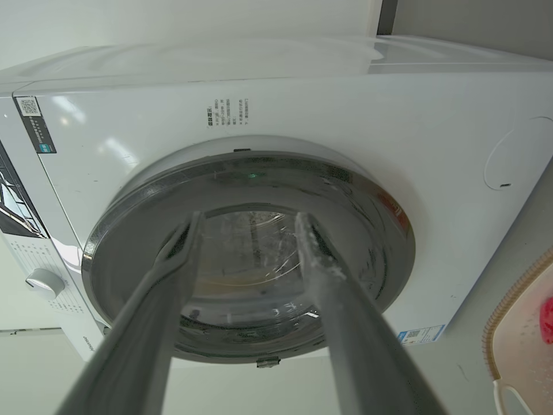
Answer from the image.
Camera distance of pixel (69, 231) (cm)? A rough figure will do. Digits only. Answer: 37
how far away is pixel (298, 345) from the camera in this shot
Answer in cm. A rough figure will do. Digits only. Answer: 58
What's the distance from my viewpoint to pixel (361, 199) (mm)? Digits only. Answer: 357
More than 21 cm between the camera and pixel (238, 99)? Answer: Yes
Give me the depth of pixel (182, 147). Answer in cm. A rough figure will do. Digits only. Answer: 33
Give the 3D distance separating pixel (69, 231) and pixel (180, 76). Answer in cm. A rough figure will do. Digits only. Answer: 26
